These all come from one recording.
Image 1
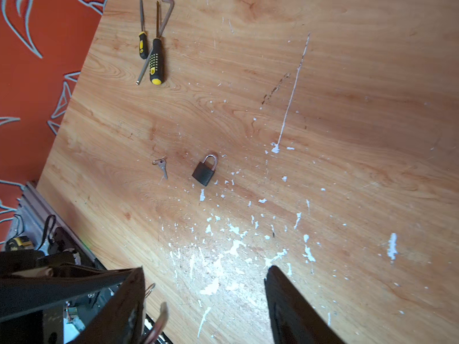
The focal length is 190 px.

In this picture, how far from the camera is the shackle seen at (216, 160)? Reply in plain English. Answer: The z-distance from the camera to the shackle seen at (216, 160) is 32.7 cm.
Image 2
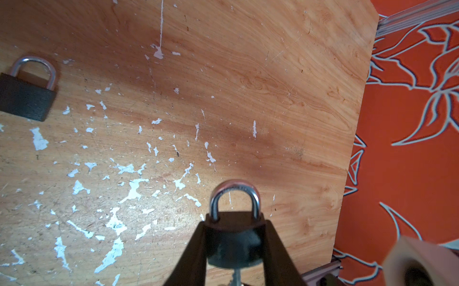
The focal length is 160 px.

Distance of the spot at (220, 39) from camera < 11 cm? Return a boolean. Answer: false
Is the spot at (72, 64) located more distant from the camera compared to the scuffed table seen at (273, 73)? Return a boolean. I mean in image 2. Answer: false
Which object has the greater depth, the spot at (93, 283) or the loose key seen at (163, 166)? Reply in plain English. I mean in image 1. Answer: Between the loose key seen at (163, 166) and the spot at (93, 283), the one that lies farther from the camera is the loose key seen at (163, 166).
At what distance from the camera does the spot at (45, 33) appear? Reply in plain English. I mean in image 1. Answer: The z-distance from the camera to the spot at (45, 33) is 42.9 cm.
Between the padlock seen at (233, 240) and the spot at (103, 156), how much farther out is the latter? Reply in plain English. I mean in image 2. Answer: With the padlock seen at (233, 240) set to zero depth, the spot at (103, 156) sits at 9.8 cm.
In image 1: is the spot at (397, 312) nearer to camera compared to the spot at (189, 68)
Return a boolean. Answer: true
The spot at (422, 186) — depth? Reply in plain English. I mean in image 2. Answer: Measured from the camera, the spot at (422, 186) is 40.9 cm away.
